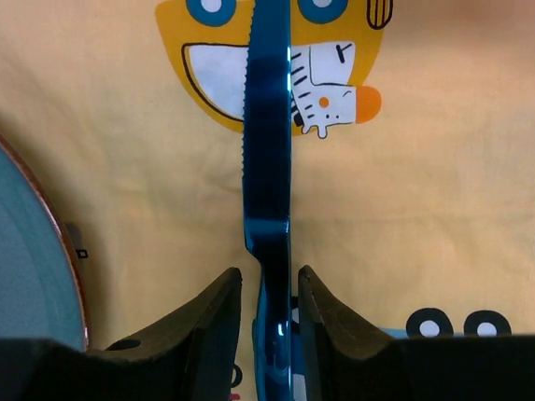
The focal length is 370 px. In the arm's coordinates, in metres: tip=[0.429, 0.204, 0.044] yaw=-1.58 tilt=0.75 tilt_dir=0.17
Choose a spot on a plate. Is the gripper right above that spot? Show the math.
Plate: pixel (32, 291)
Spot straight below the gripper: (270, 272)
Error right in the image ≈ -0.110 m
Error up in the image ≈ -0.011 m
Image right, in the arm's axes = (cos(yaw), sin(yaw)) = (cos(-1.58), sin(-1.58)) = (-0.009, -1.000)
Image up, in the arm's axes = (-sin(yaw), cos(yaw)) = (1.000, -0.009)
Move = error right × image right + error up × image up = -0.110 × (-0.009, -1.000) + (-0.011) × (1.000, -0.009) = (-0.010, 0.110) m
New position = tip + move = (0.429, 0.204) + (-0.010, 0.110) = (0.419, 0.314) m
Distance to move = √((-0.010)² + 0.110²) = 0.110 m
Lined up (within 0.02 m)? 0.110 ≥ 0.02, so no
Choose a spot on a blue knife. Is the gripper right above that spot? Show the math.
Blue knife: pixel (266, 118)
Spot straight below the gripper: (270, 272)
Error right in the image ≈ -0.001 m
Error up in the image ≈ 0.061 m
Image right, in the arm's axes = (cos(yaw), sin(yaw)) = (cos(-1.58), sin(-1.58)) = (-0.009, -1.000)
Image up, in the arm's axes = (-sin(yaw), cos(yaw)) = (1.000, -0.009)
Move = error right × image right + error up × image up = -0.001 × (-0.009, -1.000) + 0.061 × (1.000, -0.009) = (0.061, 0.000) m
New position = tip + move = (0.429, 0.204) + (0.061, 0.000) = (0.490, 0.204) m
Distance to move = √(0.061² + 0.000²) = 0.061 m
Lined up (within 0.02 m)? 0.061 ≥ 0.02, so no
